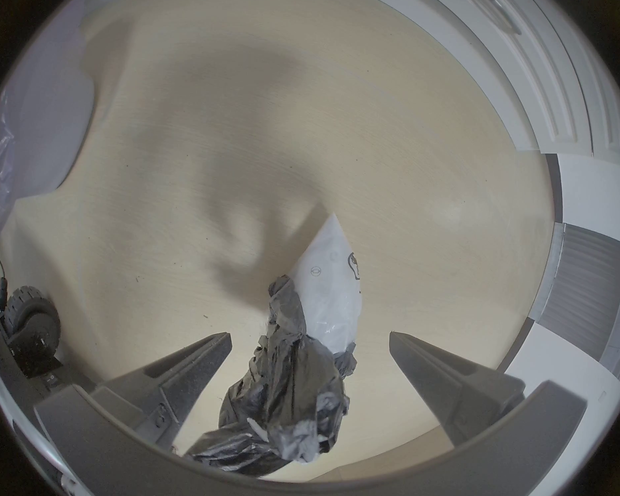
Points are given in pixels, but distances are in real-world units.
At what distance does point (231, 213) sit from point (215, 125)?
0.090m

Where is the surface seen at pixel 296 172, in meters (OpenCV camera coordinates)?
(-0.013, -0.074, 0.161)

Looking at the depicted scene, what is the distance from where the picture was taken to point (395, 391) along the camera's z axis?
0.290 m

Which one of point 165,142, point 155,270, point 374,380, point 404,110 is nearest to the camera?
point 165,142

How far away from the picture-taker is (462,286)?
0.270 m

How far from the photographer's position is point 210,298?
0.166 meters

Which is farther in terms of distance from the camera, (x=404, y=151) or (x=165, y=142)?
(x=404, y=151)

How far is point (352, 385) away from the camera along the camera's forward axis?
0.243m

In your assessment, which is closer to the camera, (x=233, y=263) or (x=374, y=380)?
(x=233, y=263)

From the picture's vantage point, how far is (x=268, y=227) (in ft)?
0.545

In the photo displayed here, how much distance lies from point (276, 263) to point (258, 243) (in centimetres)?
2.7

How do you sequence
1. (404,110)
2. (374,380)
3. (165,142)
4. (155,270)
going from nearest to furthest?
1. (165,142)
2. (155,270)
3. (404,110)
4. (374,380)

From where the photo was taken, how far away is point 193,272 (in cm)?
15.7

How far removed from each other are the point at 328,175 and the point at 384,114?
11.6cm

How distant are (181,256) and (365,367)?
306mm

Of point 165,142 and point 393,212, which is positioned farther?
point 393,212

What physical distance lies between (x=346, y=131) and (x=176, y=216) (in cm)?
19.7

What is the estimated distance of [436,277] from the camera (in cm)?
24.2

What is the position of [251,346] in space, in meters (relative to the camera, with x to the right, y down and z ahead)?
(-0.072, 0.120, 0.186)

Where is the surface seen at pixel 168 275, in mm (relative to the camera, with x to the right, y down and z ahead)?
(-153, 29, 151)

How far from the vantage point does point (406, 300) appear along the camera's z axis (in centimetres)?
23.4

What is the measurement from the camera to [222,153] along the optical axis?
0.457 feet

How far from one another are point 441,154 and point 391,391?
0.458m
